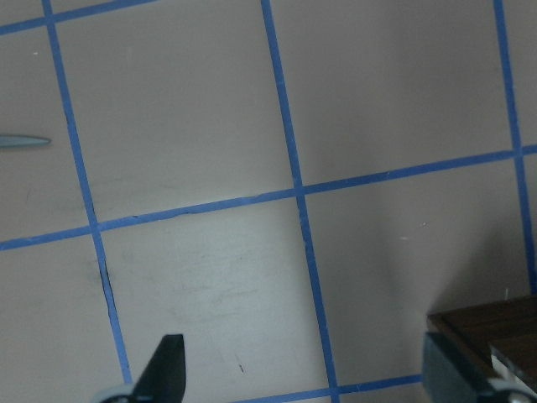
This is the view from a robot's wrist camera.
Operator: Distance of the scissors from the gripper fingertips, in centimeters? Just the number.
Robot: 44.2
